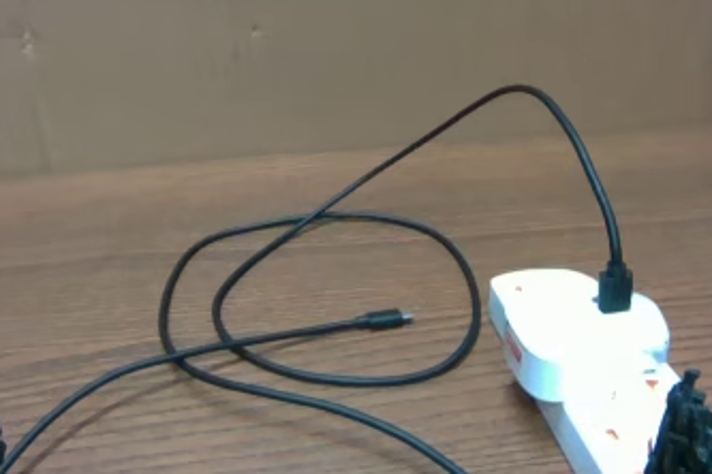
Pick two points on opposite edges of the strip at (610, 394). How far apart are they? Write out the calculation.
Actual size ≈ 6.0 cm
Endpoints: (551, 430), (667, 362)
Size in the image = √((667 - 551)² + (430 - 362)²) = 134 px
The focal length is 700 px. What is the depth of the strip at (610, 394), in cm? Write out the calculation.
Distance from the camera = focal length · actual size / size in the image = 700 · 6.0 / 134 = 31.3 cm
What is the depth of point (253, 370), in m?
0.373
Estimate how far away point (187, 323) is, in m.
0.412
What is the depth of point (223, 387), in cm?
36.2
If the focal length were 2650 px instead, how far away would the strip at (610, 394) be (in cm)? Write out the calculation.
Distance from the camera = focal length · actual size / size in the image = 2650 · 6.0 / 134 = 118.7 cm
